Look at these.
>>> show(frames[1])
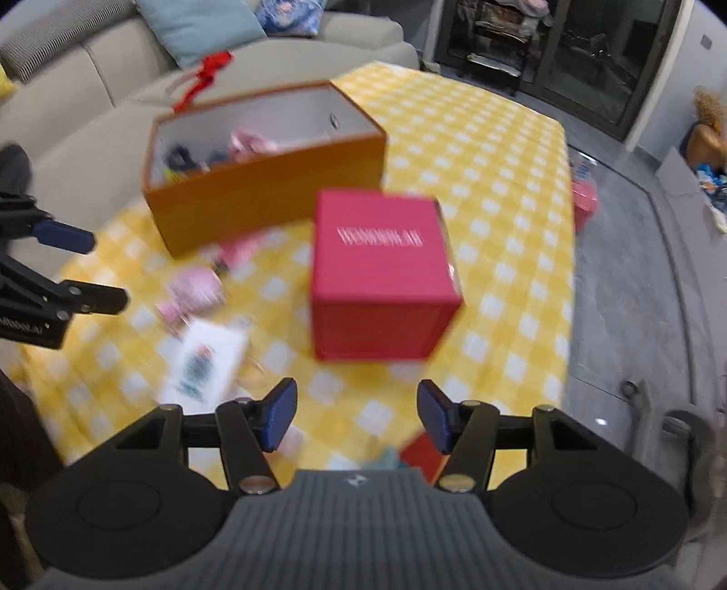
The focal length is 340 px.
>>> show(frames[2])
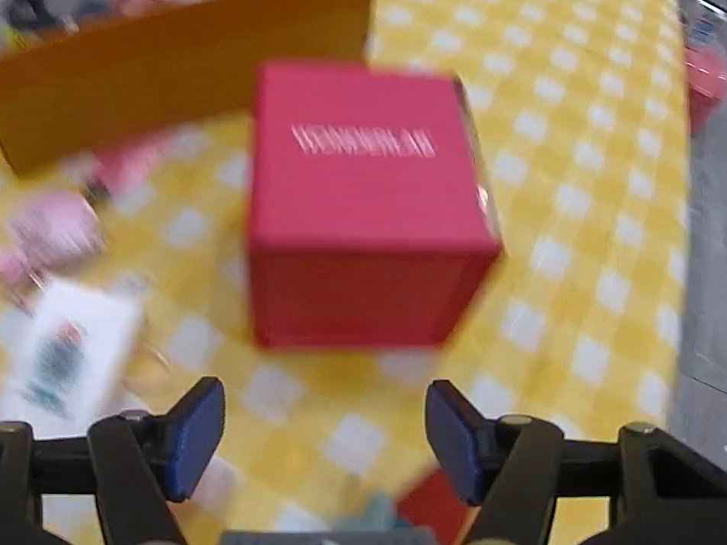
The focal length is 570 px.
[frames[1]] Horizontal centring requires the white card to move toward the right.
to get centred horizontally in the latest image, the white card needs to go right.
